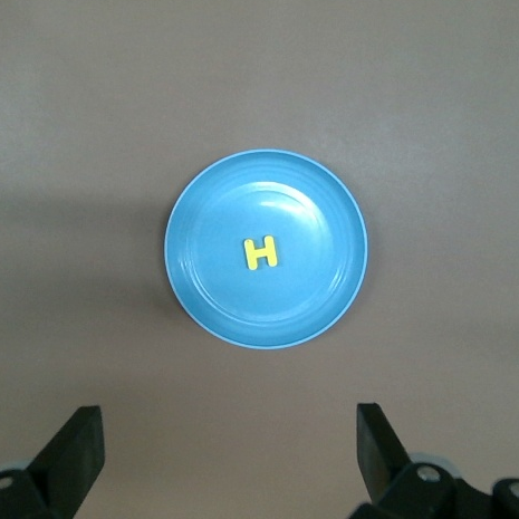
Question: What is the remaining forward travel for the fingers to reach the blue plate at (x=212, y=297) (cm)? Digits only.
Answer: 28.2

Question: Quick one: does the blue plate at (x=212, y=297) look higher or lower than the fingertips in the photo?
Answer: higher

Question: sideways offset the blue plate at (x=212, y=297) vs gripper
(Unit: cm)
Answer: left by 3.4

